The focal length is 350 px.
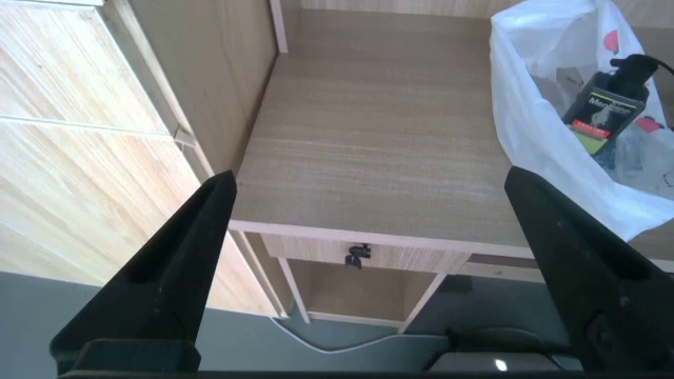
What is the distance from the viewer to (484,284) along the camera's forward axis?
1.078m

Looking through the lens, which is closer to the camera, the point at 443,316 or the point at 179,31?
the point at 179,31

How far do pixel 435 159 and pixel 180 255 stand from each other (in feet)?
1.326

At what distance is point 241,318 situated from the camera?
100.5cm

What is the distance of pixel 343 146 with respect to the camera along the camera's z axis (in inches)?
18.22

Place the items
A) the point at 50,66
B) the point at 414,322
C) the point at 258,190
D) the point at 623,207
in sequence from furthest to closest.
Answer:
1. the point at 414,322
2. the point at 258,190
3. the point at 623,207
4. the point at 50,66

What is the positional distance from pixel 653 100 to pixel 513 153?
20.1cm

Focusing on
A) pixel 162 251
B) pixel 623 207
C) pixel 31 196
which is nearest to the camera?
pixel 162 251

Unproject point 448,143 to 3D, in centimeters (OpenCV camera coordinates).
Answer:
(14.9, -7.1, 46.7)

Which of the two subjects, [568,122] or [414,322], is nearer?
[568,122]

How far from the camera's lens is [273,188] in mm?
426

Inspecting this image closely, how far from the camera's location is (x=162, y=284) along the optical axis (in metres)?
0.081

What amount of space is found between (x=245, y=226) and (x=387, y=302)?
0.610 m

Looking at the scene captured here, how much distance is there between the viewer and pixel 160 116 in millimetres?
310

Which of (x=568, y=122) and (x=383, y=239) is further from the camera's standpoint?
(x=568, y=122)

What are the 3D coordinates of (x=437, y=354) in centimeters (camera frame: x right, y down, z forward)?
(27.9, 44.1, 96.6)

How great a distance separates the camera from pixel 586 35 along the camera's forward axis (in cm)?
46.0

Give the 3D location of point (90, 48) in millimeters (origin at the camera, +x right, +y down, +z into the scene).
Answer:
(-184, -110, 255)

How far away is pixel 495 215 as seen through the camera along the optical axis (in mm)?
406

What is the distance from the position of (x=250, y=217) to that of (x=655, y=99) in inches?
20.93

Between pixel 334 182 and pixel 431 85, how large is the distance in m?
0.236

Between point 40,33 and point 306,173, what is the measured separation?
274mm

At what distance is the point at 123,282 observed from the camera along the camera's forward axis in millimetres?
80
